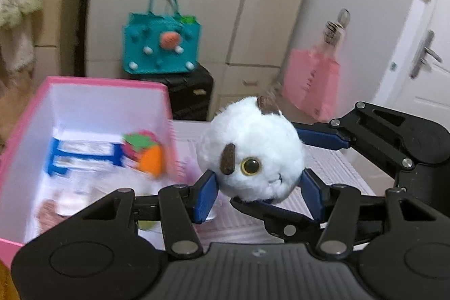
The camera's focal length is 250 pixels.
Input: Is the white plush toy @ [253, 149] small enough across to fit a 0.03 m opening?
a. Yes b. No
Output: b
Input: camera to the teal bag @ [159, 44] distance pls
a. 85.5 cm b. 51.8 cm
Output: a
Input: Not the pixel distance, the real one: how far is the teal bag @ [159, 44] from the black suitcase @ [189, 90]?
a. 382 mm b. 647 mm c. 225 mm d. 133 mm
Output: c
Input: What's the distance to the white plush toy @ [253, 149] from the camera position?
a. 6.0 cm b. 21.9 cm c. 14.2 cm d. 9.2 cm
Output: c
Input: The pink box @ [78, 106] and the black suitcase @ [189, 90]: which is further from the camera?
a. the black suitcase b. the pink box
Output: a
